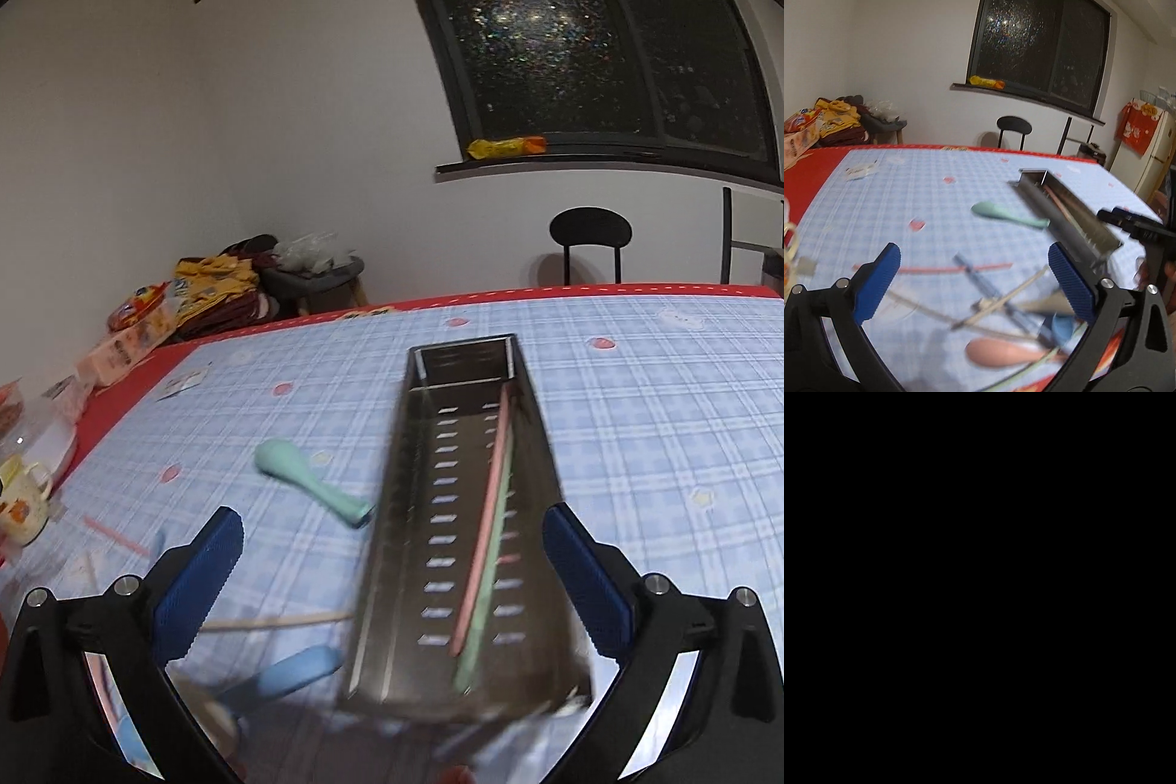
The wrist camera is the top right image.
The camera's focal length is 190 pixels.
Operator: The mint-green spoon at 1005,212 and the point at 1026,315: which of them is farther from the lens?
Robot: the mint-green spoon at 1005,212
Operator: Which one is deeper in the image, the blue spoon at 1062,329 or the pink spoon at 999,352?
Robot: the blue spoon
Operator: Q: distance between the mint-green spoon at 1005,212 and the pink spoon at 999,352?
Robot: 24.3 centimeters
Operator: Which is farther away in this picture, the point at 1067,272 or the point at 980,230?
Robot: the point at 980,230
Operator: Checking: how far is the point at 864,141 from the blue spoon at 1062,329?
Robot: 89.1 centimeters
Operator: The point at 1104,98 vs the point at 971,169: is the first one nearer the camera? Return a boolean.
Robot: false
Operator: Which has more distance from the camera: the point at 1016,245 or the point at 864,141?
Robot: the point at 864,141
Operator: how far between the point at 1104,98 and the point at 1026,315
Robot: 206.5 centimeters
